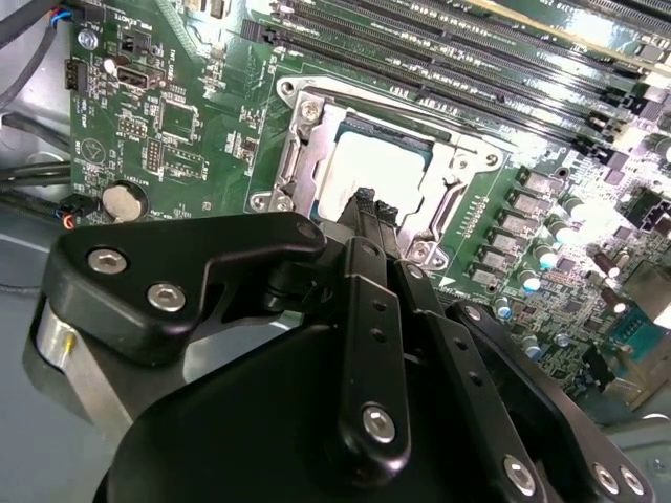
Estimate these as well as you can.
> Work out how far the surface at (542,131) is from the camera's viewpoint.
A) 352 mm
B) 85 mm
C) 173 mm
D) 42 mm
C
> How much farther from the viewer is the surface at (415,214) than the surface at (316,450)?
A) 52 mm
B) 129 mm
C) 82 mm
B
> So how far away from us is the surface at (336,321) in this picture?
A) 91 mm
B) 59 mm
A
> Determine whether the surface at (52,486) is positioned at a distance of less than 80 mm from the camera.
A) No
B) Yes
A
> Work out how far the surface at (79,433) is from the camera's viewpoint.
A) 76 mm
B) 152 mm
B
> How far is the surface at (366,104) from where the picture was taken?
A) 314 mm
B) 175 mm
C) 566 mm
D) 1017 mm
B
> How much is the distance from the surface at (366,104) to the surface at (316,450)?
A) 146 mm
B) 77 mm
A
